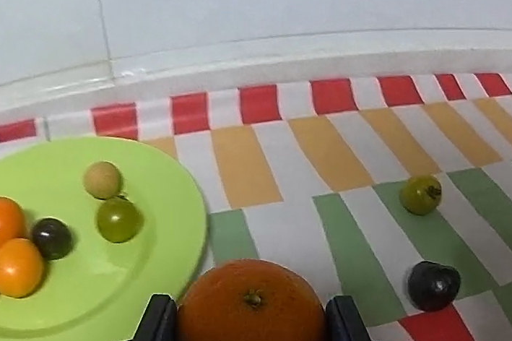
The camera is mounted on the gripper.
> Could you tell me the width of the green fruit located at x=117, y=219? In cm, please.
2.9 centimetres
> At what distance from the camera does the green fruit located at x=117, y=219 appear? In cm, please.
26.9 centimetres
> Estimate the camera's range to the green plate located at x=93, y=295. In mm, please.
246 millimetres
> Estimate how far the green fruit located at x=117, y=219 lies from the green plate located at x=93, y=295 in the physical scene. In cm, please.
5.0 centimetres
